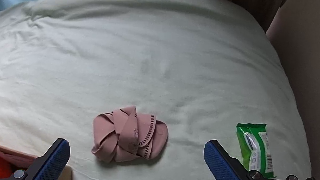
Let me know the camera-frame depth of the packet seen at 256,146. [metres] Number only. 0.189
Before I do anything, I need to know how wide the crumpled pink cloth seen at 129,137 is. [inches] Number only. 3.0
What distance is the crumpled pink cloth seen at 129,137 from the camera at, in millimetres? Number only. 196
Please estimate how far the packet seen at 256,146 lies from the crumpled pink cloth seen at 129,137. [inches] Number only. 7.7
